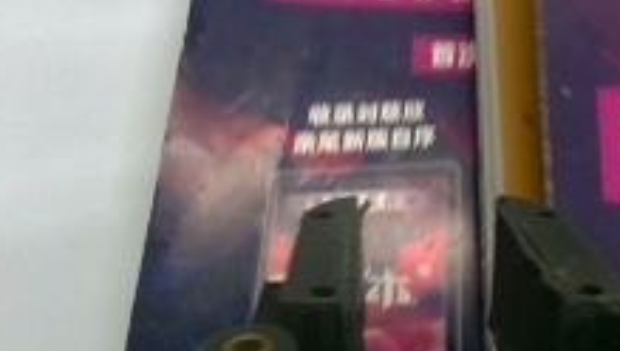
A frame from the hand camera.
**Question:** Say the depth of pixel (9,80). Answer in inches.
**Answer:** Approximately 5.7 inches.

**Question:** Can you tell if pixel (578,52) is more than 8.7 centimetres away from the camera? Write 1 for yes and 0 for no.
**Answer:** 1

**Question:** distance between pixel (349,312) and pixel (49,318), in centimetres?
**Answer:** Just about 7.4 centimetres.

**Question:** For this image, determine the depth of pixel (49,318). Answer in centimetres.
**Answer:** Pixel (49,318) sits about 12.5 centimetres away.

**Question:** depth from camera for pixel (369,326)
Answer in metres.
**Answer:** Around 0.121 metres.

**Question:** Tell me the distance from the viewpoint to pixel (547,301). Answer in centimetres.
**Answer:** 7.1 centimetres.

